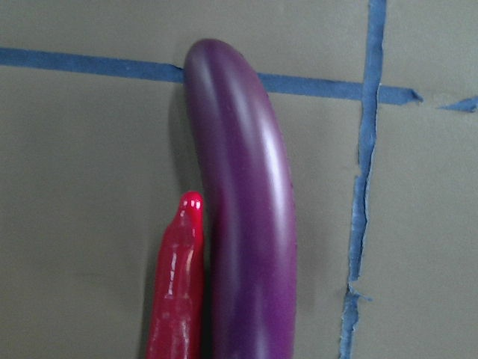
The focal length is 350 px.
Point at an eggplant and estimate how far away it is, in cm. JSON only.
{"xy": [240, 145], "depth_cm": 15.7}
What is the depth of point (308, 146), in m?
0.194
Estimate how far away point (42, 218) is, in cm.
18.9
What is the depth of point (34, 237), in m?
0.189
